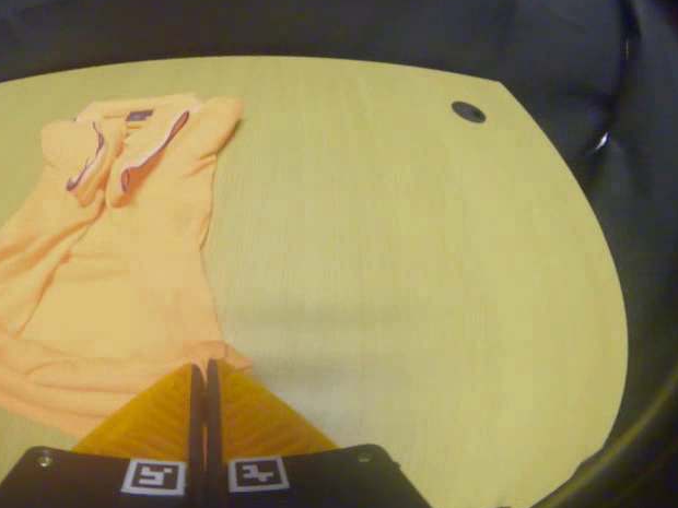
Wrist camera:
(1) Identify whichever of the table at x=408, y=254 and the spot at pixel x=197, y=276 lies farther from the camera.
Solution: table at x=408, y=254
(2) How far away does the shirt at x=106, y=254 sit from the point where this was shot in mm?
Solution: 245
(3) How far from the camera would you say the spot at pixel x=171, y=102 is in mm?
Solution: 384
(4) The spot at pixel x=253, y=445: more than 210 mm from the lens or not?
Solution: no
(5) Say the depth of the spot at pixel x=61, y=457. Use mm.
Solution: 52
